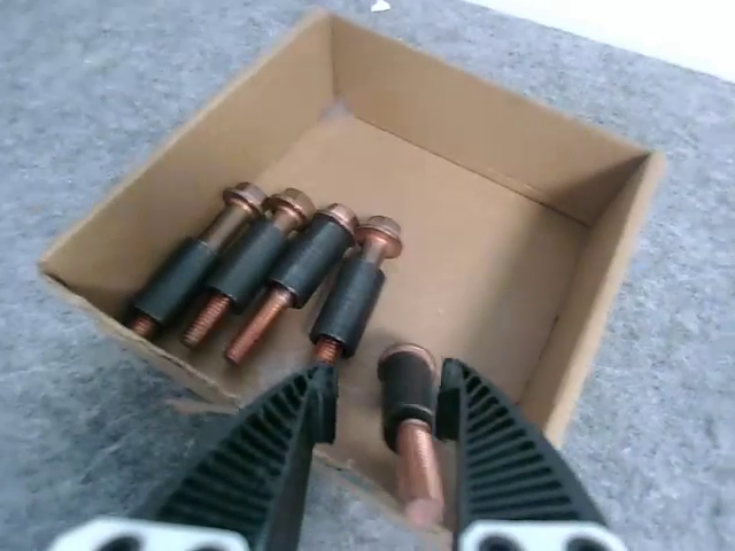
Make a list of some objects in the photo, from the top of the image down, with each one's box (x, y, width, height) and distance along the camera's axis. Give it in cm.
- cardboard box: [40, 11, 624, 487]; 23.5 cm
- copper bolt: [199, 183, 67, 68]; 20.9 cm
- copper bolt: [181, 188, 134, 160]; 20.8 cm
- copper bolt: [318, 203, 40, 32]; 20.6 cm
- black cylindrical sleeve: [269, 214, 84, 94]; 19.7 cm
- copper bolt: [355, 216, 47, 50]; 20.6 cm
- black cylindrical sleeve: [207, 219, 81, 92]; 19.5 cm
- black cylindrical sleeve: [133, 238, 84, 89]; 19.0 cm
- black cylindrical sleeve: [310, 257, 75, 100]; 18.7 cm
- copper bolt: [224, 287, 69, 79]; 19.3 cm
- copper bolt: [127, 313, 30, 27]; 18.4 cm
- copper bolt: [314, 337, 28, 28]; 18.4 cm
- black cylindrical sleeve: [378, 351, 58, 100]; 15.2 cm
- copper bolt: [396, 419, 48, 108]; 12.3 cm

